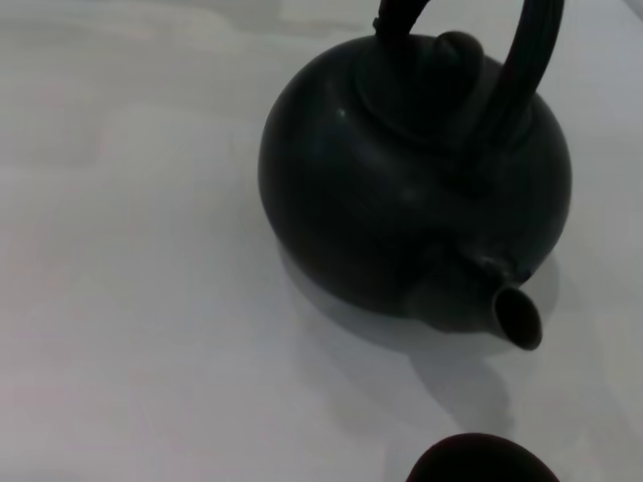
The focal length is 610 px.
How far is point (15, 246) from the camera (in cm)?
25.1
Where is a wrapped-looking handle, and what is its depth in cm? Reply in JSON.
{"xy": [527, 46], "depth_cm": 17.2}
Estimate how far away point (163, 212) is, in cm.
27.5
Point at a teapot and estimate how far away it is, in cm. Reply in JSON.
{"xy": [402, 191], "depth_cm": 20.0}
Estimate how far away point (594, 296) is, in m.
0.288
